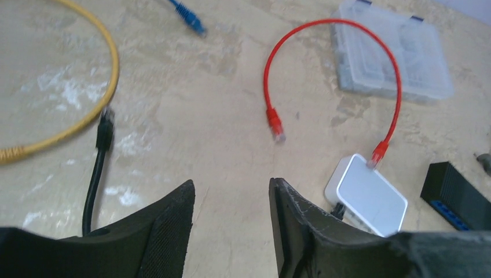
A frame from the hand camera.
how far forward along the tool axis is the red plug at (273,119) relative to the finger tips
Tell me briefly. -> About 13.8 centimetres along the axis.
I need to center on the red plug at (273,119). Shift left or right? Tell me briefly. -> Right, no doubt.
